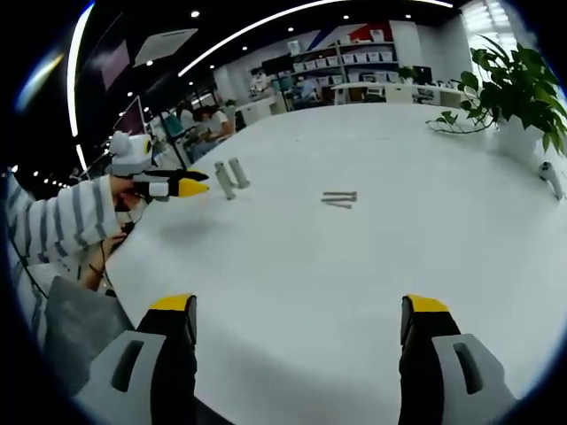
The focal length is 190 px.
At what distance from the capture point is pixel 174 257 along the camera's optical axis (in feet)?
0.889

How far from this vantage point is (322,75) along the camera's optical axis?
4.071 m

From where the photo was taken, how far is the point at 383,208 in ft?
0.767

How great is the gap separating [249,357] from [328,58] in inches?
223.68

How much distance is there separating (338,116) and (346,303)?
72.5cm

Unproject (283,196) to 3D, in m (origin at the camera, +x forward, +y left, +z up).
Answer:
(0.317, 0.015, 0.034)

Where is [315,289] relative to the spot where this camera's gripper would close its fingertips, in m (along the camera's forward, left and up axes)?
(0.050, -0.019, -0.011)

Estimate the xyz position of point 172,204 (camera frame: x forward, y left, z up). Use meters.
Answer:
(0.445, 0.335, 0.030)

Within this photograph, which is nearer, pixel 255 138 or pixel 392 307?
pixel 392 307

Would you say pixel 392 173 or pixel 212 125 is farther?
pixel 212 125

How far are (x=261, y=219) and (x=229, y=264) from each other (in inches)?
3.43

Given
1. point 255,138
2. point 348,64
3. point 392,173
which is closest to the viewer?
point 392,173

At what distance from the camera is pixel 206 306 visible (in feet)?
0.611

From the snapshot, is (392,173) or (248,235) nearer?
(248,235)

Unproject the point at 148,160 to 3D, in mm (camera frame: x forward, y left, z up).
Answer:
(245, 251, 96)

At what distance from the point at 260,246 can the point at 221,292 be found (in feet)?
0.256

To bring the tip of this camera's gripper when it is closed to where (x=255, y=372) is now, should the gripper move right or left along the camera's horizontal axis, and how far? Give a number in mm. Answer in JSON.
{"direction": "left", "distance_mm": 37}

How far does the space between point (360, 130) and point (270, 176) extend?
314 millimetres

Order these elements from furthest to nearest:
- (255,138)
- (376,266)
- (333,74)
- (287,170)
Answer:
1. (333,74)
2. (255,138)
3. (287,170)
4. (376,266)

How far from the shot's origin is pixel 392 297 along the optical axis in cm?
14.4

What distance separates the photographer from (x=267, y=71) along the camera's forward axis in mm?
3050

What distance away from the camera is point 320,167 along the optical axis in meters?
0.363

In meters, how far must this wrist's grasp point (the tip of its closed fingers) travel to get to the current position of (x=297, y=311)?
0.047

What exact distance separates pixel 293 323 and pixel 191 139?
3081mm

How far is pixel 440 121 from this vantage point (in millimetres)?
354

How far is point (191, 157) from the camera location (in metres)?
1.974

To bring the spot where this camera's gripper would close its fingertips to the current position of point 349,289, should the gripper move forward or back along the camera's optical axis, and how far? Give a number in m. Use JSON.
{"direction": "forward", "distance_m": 0.040}
